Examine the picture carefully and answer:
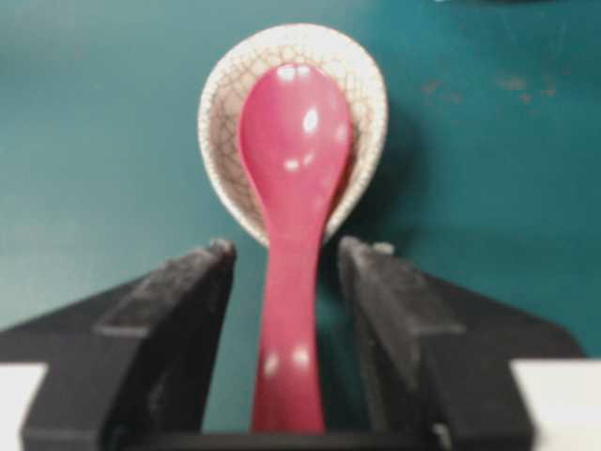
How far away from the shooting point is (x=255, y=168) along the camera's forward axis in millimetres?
198

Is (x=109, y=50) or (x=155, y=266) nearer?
(x=155, y=266)

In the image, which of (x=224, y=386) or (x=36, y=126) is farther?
(x=36, y=126)

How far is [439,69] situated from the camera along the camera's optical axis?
0.239 meters

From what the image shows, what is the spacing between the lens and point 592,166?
0.211 m

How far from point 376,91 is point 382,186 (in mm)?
35

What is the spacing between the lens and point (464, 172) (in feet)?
0.705

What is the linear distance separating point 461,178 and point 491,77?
49mm

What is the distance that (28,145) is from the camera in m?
0.243

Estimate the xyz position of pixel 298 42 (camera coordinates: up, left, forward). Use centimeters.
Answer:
(6.5, 0.0, 20.8)

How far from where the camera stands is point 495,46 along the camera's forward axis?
0.795 feet

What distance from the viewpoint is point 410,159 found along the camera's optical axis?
0.220 metres

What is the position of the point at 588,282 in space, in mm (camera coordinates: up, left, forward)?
(-15, -91, 190)

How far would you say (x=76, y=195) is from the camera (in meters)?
0.228

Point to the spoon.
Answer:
(290, 216)

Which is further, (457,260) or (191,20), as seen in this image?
(191,20)

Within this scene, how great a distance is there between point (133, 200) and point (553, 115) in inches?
6.18

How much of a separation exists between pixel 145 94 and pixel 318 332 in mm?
126
